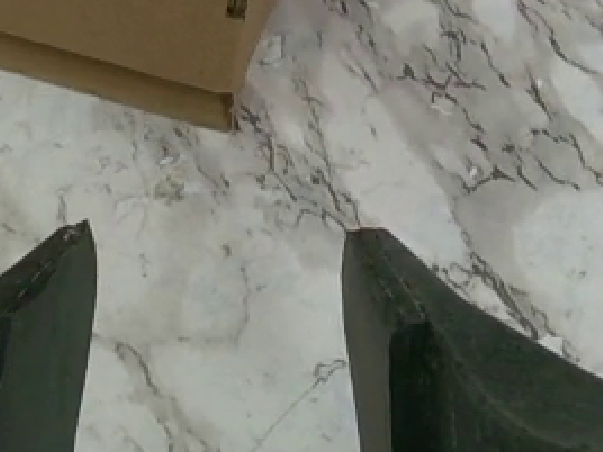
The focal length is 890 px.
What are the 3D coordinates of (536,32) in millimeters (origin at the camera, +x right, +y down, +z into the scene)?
(74, -61, 278)

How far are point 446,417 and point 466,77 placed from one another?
0.688 feet

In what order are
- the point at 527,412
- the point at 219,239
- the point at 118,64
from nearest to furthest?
the point at 527,412
the point at 118,64
the point at 219,239

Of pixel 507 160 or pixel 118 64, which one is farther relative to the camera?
pixel 507 160

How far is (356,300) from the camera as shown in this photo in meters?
0.141

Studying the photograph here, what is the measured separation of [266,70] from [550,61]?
0.291ft

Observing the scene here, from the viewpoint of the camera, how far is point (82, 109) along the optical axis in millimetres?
273

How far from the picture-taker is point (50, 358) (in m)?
0.115

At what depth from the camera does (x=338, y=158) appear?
27.3 centimetres

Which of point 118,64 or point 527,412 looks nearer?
point 527,412

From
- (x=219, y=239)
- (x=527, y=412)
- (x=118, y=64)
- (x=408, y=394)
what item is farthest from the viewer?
(x=219, y=239)

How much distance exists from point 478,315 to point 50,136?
0.650 feet

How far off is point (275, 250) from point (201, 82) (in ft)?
0.194

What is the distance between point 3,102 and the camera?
27.3 centimetres

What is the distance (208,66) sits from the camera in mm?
235

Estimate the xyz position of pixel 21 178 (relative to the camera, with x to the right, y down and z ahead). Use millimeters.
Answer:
(-87, -15, 271)

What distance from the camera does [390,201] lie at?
0.273 metres

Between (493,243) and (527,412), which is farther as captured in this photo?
(493,243)

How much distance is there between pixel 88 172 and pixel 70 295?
148mm

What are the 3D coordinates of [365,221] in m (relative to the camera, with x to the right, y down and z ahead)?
(0.019, -0.002, 0.272)

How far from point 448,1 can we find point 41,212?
5.67 inches

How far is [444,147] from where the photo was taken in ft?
0.900

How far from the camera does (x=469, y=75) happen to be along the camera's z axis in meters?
0.276
